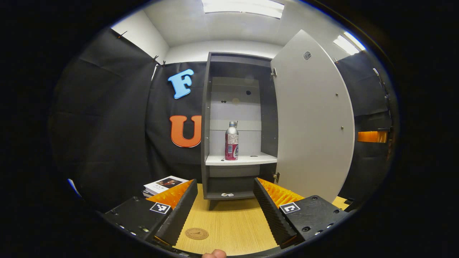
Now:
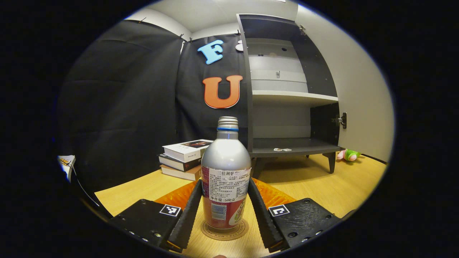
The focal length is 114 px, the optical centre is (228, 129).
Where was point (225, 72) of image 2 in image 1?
[191, 111]
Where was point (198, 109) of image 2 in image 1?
[165, 145]
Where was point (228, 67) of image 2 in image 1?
[193, 105]
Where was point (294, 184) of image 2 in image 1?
[239, 214]
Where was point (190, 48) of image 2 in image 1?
[161, 75]
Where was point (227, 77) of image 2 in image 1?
[192, 117]
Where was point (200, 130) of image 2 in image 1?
[168, 164]
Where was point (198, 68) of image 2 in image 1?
[166, 102]
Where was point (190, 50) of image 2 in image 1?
[161, 77]
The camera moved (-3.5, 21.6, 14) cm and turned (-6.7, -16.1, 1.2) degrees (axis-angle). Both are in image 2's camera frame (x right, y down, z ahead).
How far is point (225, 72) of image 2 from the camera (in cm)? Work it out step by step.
Match in image 1: (191, 111)
Lens distortion: too large to triangulate
Depth ≈ 76.3 cm
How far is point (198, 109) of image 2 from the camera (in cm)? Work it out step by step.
Match in image 1: (165, 145)
Lens distortion: too large to triangulate
Depth ≈ 79.8 cm
